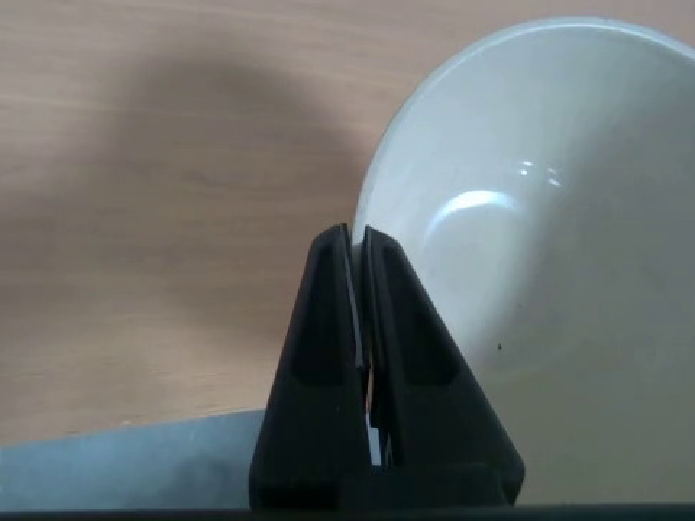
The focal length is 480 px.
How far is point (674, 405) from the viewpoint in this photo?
154 mm

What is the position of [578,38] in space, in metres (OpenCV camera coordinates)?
(0.065, -0.063, 0.137)

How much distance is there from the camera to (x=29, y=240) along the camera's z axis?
0.152m

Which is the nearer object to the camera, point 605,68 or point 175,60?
point 605,68

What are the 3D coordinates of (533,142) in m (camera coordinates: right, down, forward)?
(0.063, -0.040, 0.165)

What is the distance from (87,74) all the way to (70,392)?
4.98 inches

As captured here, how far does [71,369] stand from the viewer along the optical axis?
14.3 centimetres

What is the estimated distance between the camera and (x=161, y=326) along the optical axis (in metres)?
0.159

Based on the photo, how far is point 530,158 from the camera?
0.555 ft

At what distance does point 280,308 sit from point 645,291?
0.131m

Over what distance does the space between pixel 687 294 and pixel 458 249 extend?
0.076 meters

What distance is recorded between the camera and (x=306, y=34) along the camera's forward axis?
246mm

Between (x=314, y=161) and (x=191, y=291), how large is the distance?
3.31 inches

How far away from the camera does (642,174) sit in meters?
0.167

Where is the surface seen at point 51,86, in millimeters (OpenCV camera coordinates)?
(-115, -68, 176)

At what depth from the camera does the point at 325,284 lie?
94mm

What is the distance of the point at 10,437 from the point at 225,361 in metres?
0.066

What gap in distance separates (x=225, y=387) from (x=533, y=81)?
14.0 centimetres

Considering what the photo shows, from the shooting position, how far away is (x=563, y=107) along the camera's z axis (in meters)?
0.156
